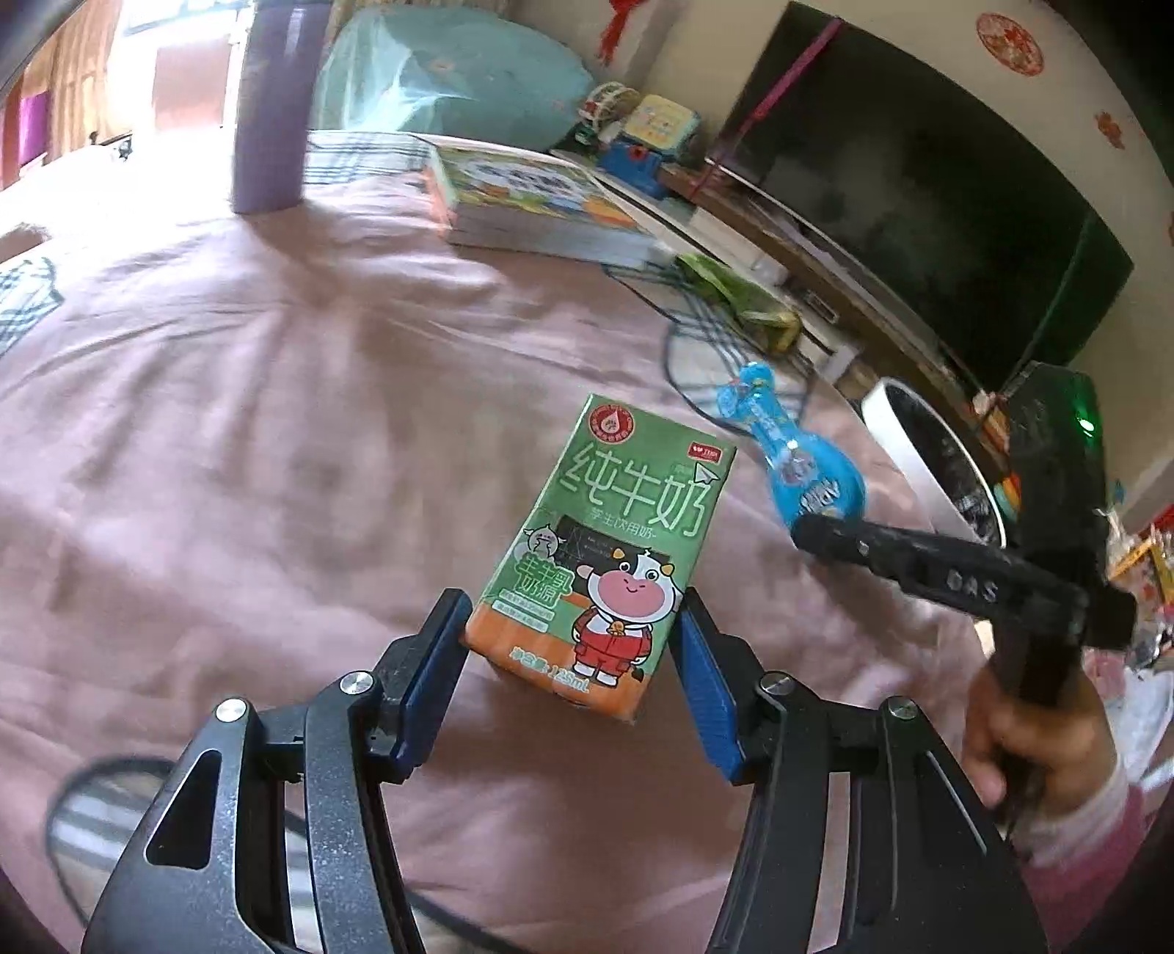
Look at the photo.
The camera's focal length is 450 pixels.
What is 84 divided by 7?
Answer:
12
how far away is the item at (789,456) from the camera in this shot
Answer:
Approx. 20.5 centimeters.
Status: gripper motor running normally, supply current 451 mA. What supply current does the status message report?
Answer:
The reported supply current is 451 mA.
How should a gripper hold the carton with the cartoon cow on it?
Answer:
Grip it gently by its sides so that it isn't crushed and doesn't leak.
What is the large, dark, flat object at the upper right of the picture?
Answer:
It is a television with its screen off.
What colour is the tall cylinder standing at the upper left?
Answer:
Purple
